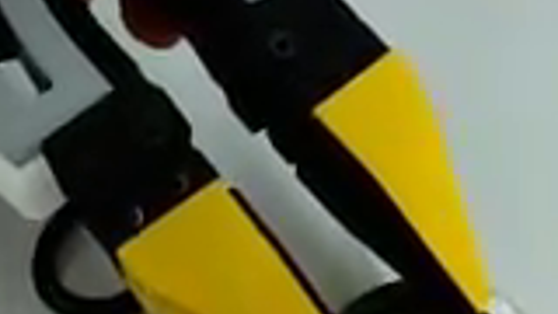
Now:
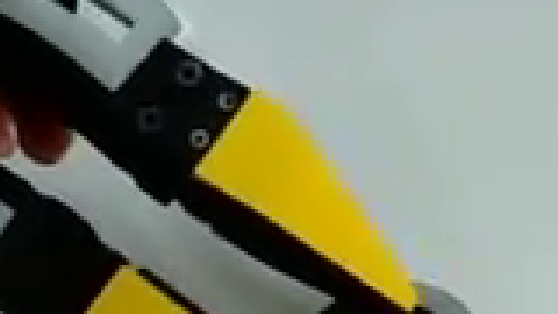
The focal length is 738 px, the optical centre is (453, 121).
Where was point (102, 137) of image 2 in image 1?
[208, 44]
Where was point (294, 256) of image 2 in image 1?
[384, 225]
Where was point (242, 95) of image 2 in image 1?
[379, 51]
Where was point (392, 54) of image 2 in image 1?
[497, 54]
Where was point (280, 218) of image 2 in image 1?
[391, 175]
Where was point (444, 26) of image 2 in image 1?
[554, 43]
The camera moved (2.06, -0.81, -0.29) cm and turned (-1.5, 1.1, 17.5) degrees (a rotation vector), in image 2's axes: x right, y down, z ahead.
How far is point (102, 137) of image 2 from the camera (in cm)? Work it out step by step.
Same point in image 1: (208, 44)
Lens distortion: too large to triangulate
Depth by eye: about 13.8 cm
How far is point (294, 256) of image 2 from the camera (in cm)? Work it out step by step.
Same point in image 1: (384, 225)
Lens distortion: small
Without the rotation = (384, 225) rotated by (1.5, -1.1, -17.5) degrees = (402, 224)
Parallax in x = 402 - 294 = 108 px
Pixels from centre = 402 - 453 = -51 px
Depth = (focal length * move right - pixels from centre * move ahead) / parallax = (738 * 2.06 - (-51) * (-0.29)) / 108 = (1520.28 - 14.79) / 108 = 1505.49 / 108 = 13.9 cm
